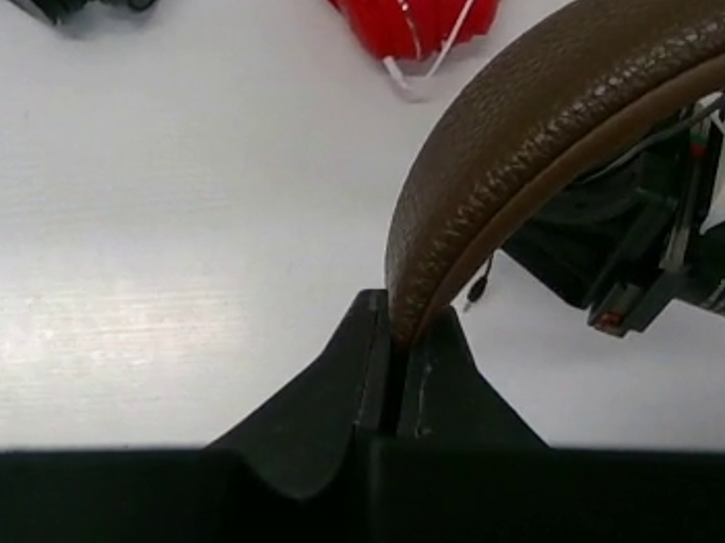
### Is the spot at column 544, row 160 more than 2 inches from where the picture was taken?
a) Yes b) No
a) Yes

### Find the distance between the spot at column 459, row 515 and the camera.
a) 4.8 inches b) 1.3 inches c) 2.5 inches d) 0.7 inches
b) 1.3 inches

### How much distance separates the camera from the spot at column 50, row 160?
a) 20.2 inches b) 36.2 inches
a) 20.2 inches

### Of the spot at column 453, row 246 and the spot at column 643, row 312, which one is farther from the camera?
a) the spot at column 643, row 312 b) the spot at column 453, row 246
a) the spot at column 643, row 312

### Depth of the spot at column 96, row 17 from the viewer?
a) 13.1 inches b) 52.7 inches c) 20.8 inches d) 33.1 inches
c) 20.8 inches

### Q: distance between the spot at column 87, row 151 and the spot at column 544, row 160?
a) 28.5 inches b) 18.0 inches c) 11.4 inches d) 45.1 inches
b) 18.0 inches

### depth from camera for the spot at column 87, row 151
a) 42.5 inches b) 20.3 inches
b) 20.3 inches

